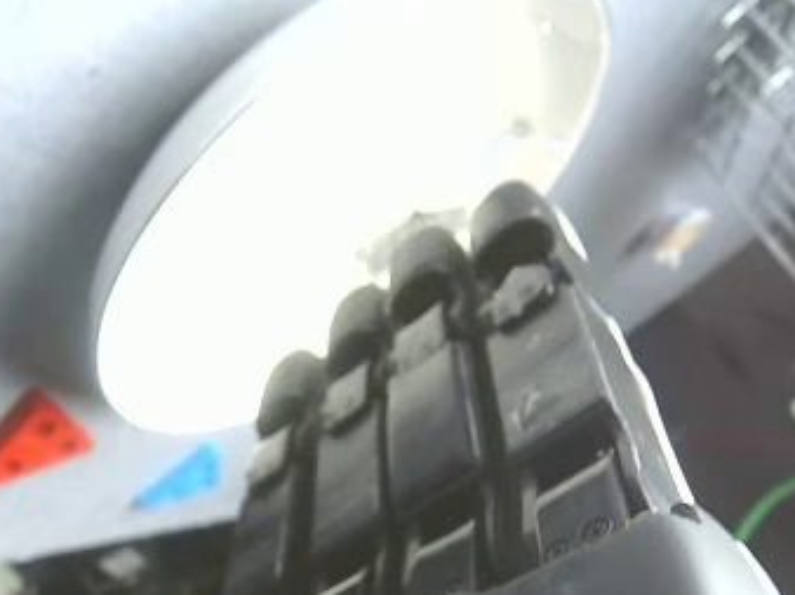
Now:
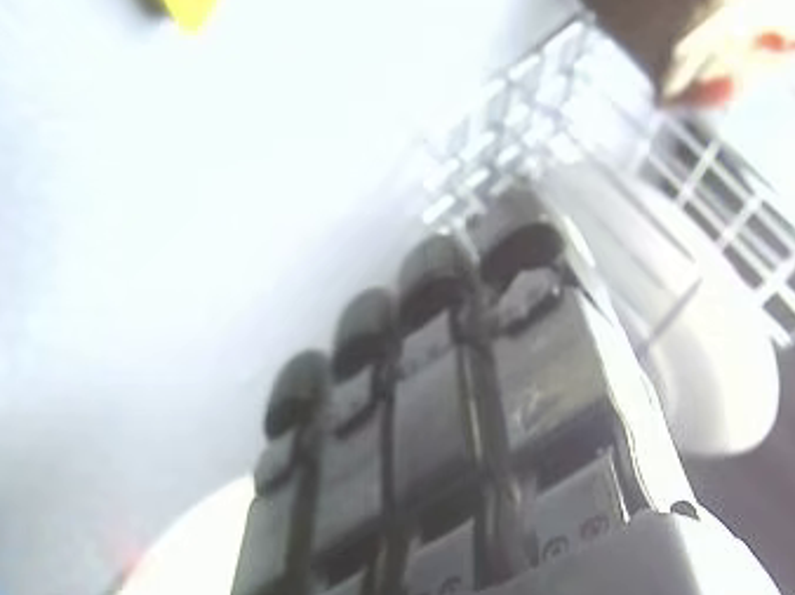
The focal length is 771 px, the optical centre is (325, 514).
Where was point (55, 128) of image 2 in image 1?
out of view
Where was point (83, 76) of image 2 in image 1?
out of view
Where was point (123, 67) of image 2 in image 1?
out of view
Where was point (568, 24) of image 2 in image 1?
out of view
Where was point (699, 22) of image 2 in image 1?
out of view
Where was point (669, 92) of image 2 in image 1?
out of view
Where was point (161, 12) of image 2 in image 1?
out of view
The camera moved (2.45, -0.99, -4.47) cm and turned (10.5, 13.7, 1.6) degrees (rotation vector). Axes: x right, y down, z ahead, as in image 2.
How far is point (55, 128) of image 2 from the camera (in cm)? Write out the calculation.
In image 1: out of view, so can't triangulate
Estimated depth ~ 19.1 cm
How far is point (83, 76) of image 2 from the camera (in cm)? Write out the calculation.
In image 1: out of view, so can't triangulate
Estimated depth ~ 18.5 cm
